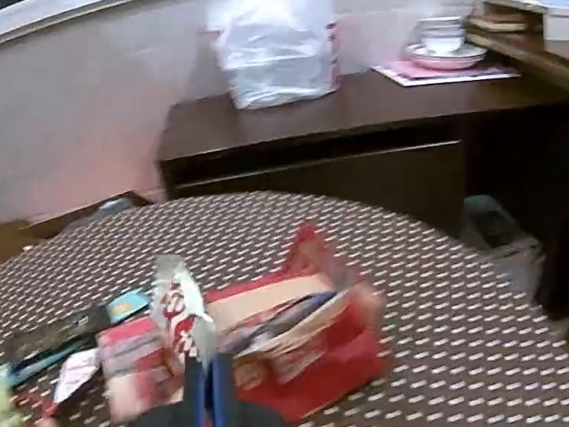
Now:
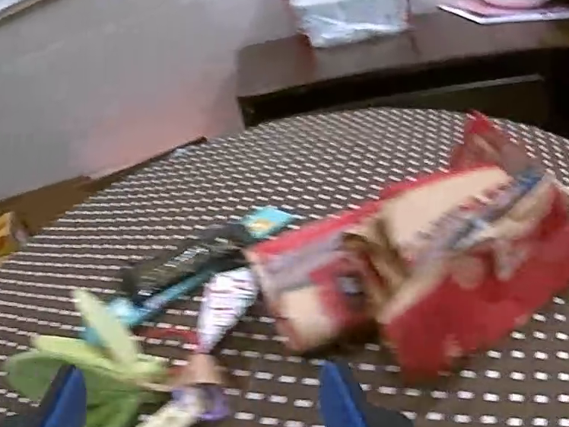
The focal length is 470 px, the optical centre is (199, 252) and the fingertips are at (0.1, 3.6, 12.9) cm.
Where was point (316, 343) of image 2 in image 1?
[129, 418]
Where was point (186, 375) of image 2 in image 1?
out of view
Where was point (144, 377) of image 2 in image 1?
out of view
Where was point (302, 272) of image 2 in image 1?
[134, 358]
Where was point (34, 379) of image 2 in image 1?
out of view
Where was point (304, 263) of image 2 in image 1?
[138, 350]
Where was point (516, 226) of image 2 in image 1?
[298, 338]
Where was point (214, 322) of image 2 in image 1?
[63, 393]
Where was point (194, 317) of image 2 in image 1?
[53, 386]
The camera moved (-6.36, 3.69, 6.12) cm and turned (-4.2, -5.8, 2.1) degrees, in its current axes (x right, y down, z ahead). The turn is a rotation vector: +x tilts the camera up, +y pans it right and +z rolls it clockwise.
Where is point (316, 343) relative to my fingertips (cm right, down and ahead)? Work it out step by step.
Same point in image 1: (129, 418)
Lens distortion: small
Without the rotation = (129, 418) rotated by (4.2, 5.8, -2.1) degrees = (183, 380)
Disparity in x = 183 - 316 = -133 px
Pixels from centre = 183 - 199 = -16 px
Depth = (focal length * move right - pixels from centre * move ahead) / disparity = (470 * (-6.36) - (-16) * 6.12) / (-133) = (-2989.2 - (-97.92)) / (-133) = -2891.28 / (-133) = 21.7 cm
Right of the camera ~ 5.6 cm
Down from the camera ~ 4.4 cm
From the fingertips = (right, down, depth) - fingertips = (5.6, 4.4, 21.7) - (0.1, 3.6, 12.9) = (5.5, 0.8, 8.8) cm
If I closed now, would that point be between the fingertips? no
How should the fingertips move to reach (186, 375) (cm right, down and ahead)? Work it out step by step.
Same point in image 1: out of view, so can't triangulate
Depth by eye ~ 21.4 cm
Right of the camera ~ -0.6 cm
Down from the camera ~ 5.8 cm
From the fingertips = (right, down, depth) - fingertips = (-0.6, 5.8, 21.4) - (0.1, 3.6, 12.9) = (-0.7, 2.2, 8.5) cm
If I closed now, would that point be between the fingertips? no
